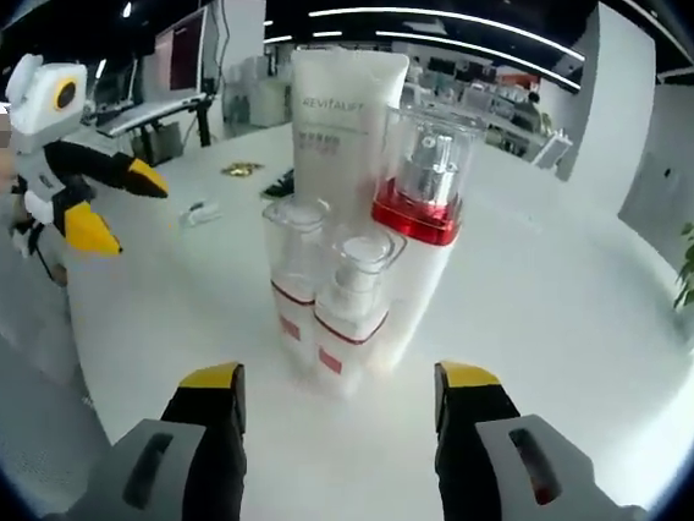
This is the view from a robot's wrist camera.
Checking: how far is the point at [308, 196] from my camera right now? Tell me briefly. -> Around 132 millimetres.
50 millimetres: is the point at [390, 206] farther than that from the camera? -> Yes.
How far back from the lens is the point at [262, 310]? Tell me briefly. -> Estimated at 212 millimetres.
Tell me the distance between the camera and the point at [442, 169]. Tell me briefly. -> Estimated at 86 millimetres.
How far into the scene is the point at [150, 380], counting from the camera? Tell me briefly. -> Close to 143 millimetres.
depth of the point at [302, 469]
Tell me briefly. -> That's 120 millimetres.
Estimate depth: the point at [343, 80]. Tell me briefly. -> Looks like 95 millimetres.
